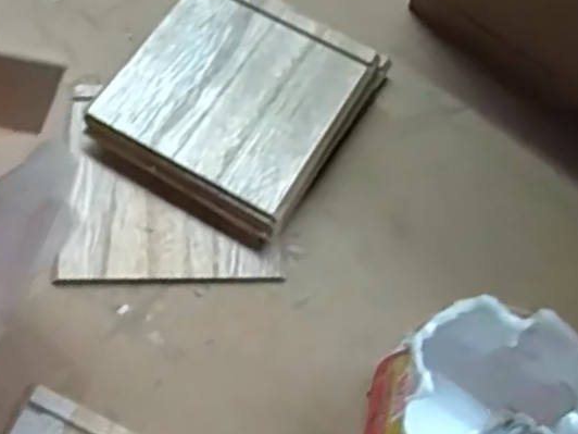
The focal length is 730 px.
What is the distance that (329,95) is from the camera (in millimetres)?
358

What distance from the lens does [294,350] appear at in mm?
327

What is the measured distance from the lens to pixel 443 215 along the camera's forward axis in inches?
14.57

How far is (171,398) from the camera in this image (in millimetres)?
312

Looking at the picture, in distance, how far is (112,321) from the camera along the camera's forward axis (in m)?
0.326

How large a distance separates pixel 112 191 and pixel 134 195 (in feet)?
0.035

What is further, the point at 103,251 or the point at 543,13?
the point at 543,13

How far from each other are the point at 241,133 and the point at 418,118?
103mm

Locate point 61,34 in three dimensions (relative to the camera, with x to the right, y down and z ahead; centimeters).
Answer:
(-12.5, -10.0, 38.5)

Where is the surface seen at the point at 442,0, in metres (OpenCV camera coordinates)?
(0.085, -0.122, 0.410)

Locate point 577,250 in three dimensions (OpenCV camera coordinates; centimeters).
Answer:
(13.7, 1.5, 36.4)

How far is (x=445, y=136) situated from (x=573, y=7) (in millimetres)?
86

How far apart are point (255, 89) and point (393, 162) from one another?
0.081 meters

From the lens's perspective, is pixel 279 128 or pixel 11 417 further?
pixel 279 128

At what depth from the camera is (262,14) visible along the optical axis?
0.377 metres

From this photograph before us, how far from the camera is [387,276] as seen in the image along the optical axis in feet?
1.151

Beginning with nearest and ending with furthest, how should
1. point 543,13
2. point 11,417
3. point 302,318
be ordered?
point 11,417 < point 302,318 < point 543,13

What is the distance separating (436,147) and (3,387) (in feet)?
0.786

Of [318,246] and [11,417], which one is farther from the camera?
[318,246]

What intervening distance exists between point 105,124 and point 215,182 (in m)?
0.061

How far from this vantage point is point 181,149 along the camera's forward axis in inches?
13.26

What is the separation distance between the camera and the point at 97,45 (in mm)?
389

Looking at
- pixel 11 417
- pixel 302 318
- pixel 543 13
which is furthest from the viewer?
pixel 543 13
